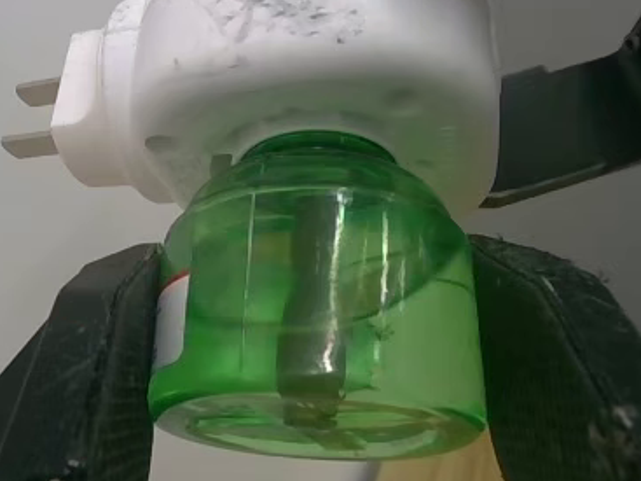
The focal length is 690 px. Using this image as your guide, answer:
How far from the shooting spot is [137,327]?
0.077 meters

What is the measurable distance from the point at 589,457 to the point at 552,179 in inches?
3.35

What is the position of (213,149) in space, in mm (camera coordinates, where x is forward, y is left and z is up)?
(90, 14, 12)

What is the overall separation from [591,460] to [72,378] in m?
0.048

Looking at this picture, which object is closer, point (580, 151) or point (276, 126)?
point (276, 126)

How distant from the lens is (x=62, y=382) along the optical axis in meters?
0.064

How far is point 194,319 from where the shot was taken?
0.075 meters

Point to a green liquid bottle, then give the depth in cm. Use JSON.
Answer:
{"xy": [308, 310], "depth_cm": 7.3}

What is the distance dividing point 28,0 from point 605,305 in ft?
0.742

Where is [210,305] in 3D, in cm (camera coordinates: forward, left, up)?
(7.5, 1.2, -0.7)

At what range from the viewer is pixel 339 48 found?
0.257 feet

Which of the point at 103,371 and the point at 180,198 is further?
the point at 180,198

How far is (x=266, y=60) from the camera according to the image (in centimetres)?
7.9

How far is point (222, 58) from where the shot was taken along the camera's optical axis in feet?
0.259

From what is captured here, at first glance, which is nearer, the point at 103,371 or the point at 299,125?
the point at 103,371

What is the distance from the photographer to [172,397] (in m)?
0.073

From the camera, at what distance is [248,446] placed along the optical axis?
90mm

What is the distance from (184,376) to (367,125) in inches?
1.50
